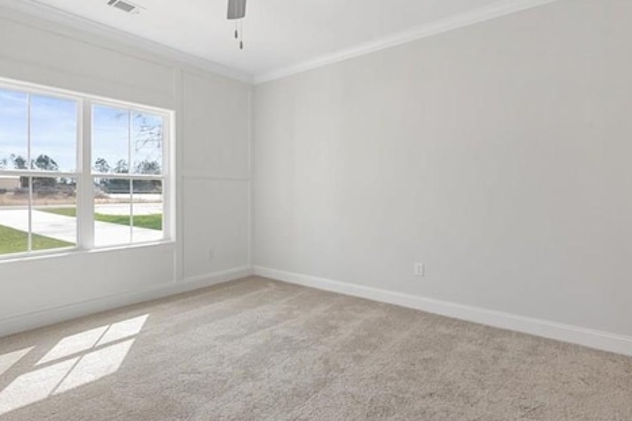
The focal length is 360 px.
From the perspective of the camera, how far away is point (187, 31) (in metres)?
3.44

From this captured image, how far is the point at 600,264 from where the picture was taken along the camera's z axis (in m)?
3.00

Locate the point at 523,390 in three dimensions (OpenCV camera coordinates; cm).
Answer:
(122, 107, 236)

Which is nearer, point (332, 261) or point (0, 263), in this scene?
point (0, 263)

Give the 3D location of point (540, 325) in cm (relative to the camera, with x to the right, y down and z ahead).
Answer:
(181, 93, 322)

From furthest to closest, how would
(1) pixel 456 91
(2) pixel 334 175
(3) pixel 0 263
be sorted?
(2) pixel 334 175
(1) pixel 456 91
(3) pixel 0 263

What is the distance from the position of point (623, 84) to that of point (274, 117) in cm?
341

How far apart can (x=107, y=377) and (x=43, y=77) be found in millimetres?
2554

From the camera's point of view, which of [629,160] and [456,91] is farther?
[456,91]

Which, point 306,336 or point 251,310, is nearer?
point 306,336

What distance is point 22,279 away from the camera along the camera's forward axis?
2.83m

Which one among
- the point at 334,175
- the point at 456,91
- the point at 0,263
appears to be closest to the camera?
the point at 0,263

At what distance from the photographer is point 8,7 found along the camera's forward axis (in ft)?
8.70

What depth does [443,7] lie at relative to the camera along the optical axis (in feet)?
10.6

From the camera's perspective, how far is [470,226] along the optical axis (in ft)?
11.6

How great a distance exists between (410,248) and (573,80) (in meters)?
1.92

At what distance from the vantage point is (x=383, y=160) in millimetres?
3973

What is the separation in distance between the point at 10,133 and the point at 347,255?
11.5 feet

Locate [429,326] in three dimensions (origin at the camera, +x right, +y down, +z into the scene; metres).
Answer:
(0.97, 1.01, 3.35)

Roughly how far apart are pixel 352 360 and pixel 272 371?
1.91 feet

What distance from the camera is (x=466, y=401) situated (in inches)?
86.7

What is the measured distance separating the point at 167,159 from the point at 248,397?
2.90 meters

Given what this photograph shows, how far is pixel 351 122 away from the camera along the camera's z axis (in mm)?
4169
